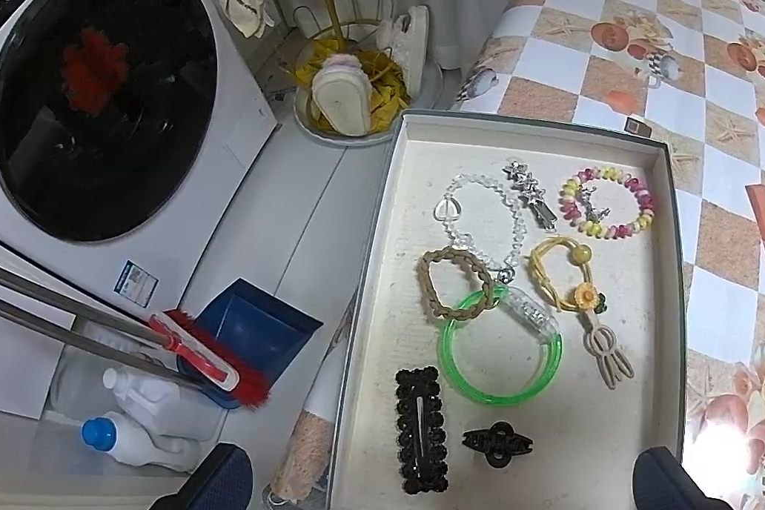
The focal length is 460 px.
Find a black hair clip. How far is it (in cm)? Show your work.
Pixel: (420, 420)
Endpoints: (417, 369), (425, 491)
Apparent size = √((425 - 417)² + (491 - 369)²) = 122 px
True size ≈ 8.0 cm
Depth = focal length × true size / apparent size = 460 × 8.0 / 122 = 30.2 cm
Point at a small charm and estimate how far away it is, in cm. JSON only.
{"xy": [528, 186], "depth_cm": 33.3}
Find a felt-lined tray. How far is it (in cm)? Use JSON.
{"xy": [568, 494], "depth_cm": 27.4}
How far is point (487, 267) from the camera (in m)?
0.32
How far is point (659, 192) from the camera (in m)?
0.32
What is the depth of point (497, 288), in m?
0.30
